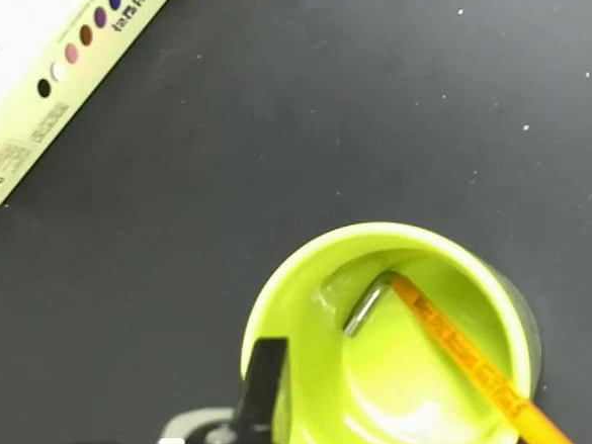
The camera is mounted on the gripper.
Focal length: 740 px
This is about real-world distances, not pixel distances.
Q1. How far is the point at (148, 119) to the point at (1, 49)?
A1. 6.6 cm

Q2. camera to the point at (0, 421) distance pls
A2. 37.1 cm

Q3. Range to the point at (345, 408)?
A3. 28.7 cm

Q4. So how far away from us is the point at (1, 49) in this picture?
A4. 33.6 cm

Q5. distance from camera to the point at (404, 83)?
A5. 31.5 cm

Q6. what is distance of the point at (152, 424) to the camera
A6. 34.1 cm

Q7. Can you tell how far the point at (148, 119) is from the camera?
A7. 35.7 cm

